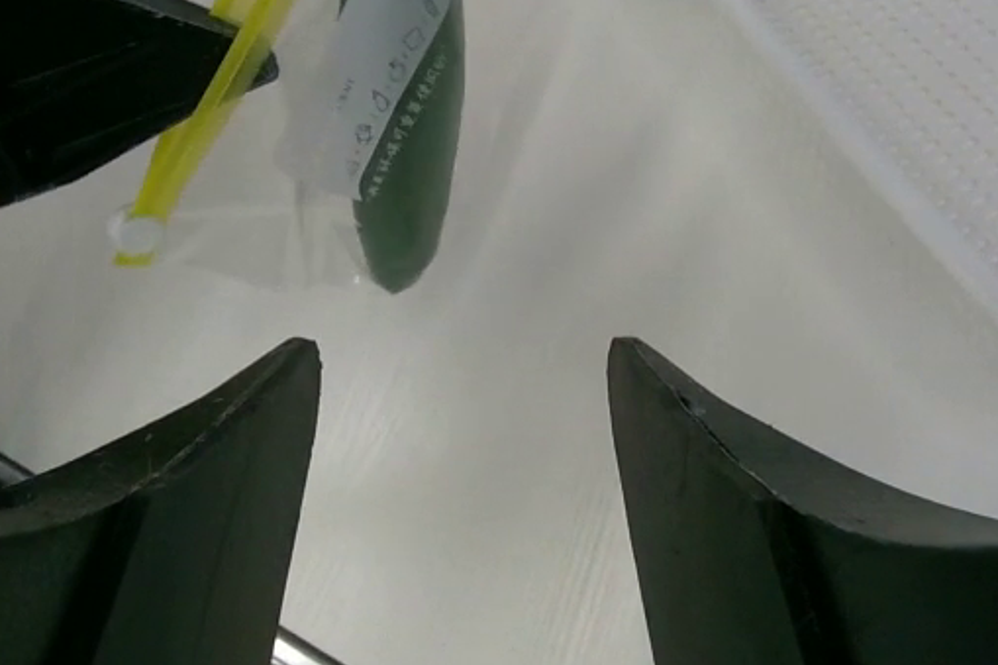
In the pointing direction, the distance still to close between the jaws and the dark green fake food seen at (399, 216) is 11 cm.
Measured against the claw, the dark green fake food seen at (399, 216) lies left.
